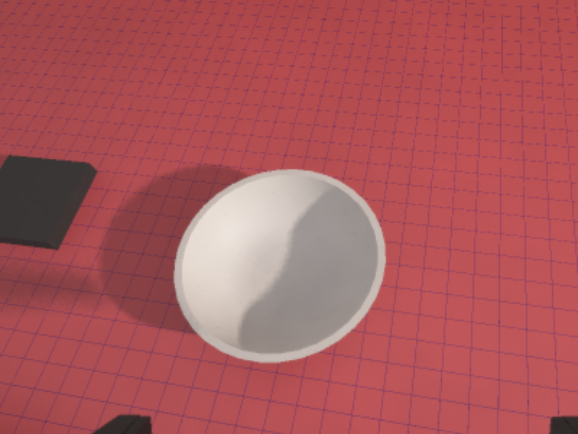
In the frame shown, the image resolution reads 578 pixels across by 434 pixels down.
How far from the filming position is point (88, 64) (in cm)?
29.6

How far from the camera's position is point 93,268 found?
21.6 centimetres

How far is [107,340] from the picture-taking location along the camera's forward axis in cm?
19.6

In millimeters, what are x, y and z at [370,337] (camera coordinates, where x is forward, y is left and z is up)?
(174, -34, -50)

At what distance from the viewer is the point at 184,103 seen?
26.4 cm

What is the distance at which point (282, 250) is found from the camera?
198 millimetres

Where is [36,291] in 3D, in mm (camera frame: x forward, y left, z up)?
(215, 114, -35)

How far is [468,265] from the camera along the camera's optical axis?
0.182 meters

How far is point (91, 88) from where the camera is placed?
11.15 inches

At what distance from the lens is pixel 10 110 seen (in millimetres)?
284
